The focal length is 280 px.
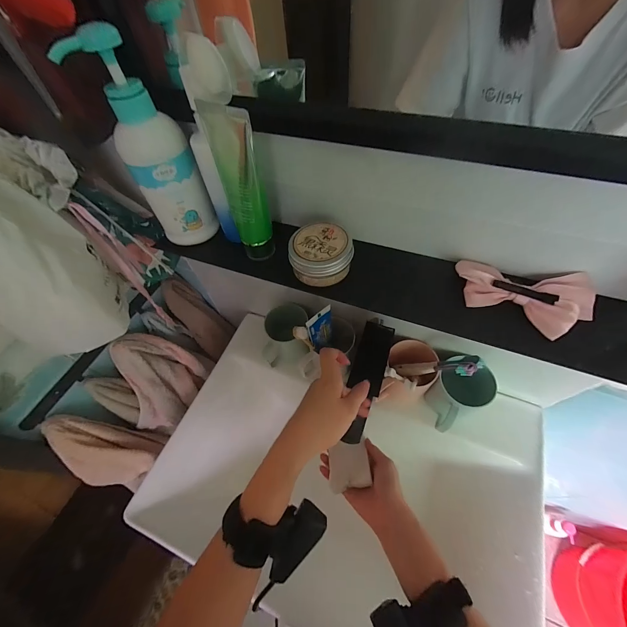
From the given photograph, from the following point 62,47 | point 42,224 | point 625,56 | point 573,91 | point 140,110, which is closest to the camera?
point 62,47

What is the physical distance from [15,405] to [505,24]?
0.987m

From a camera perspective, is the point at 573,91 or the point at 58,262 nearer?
the point at 58,262

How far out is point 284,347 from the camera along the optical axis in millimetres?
555

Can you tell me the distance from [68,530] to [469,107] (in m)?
1.892

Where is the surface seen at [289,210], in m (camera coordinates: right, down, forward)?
(-0.031, -0.131, 0.359)

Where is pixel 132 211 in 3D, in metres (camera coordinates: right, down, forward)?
(-0.269, -0.151, 0.421)

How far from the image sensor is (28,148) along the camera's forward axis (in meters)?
0.320

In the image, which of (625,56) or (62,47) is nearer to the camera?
(62,47)

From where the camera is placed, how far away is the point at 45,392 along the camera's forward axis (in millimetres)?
467

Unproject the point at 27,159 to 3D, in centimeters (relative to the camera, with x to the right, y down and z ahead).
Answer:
(-33.5, -18.0, 33.2)

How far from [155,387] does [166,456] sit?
0.157 metres

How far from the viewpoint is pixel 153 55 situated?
0.271m

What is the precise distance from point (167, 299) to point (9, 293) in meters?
0.332

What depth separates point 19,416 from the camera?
44.2 cm

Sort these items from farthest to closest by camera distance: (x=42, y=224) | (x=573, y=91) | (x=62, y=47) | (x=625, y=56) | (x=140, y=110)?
(x=573, y=91) > (x=625, y=56) > (x=42, y=224) > (x=140, y=110) > (x=62, y=47)

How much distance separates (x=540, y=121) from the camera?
0.515 m

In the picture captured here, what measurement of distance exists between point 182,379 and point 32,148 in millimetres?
465

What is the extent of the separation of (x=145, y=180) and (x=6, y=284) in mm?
186

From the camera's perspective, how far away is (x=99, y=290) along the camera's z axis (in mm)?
370

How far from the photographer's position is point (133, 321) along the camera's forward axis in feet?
1.919

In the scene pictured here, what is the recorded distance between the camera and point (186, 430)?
1.796ft

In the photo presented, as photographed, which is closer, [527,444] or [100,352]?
[527,444]
